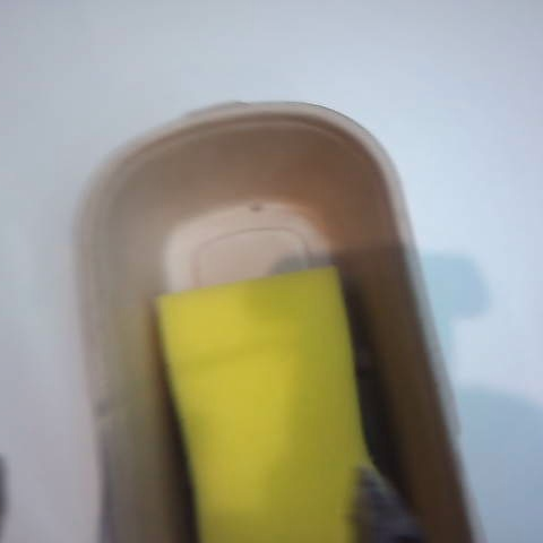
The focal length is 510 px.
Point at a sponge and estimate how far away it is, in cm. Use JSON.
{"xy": [258, 355], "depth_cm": 18.2}
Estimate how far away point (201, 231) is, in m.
0.226
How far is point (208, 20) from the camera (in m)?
0.250
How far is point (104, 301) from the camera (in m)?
0.186
